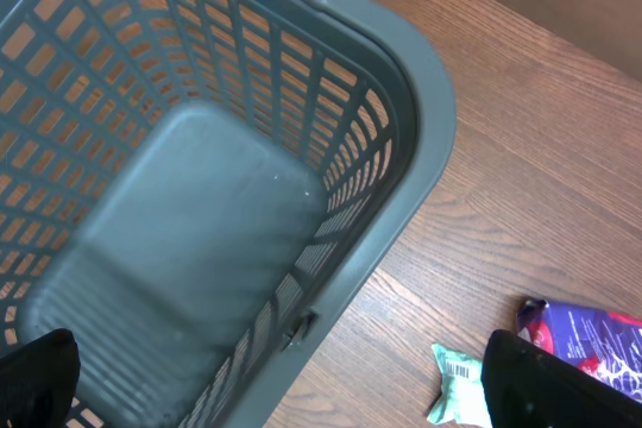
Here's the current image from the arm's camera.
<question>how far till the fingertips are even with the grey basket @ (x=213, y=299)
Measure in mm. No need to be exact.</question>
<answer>301</answer>
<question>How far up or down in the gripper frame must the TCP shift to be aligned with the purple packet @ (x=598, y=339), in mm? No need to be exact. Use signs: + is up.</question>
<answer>-200</answer>
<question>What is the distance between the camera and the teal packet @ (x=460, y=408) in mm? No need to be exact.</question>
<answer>414</answer>
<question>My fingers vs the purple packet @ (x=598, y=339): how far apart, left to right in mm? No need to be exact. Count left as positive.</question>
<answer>-317</answer>
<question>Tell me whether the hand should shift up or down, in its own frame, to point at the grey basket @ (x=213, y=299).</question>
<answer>down</answer>
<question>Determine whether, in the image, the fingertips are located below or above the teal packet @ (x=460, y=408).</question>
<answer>Above</answer>
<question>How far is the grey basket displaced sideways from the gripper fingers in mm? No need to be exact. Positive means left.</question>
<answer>73</answer>
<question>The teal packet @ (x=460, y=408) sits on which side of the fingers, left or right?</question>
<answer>right</answer>
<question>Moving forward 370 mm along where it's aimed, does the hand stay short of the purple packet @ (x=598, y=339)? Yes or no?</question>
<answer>No</answer>
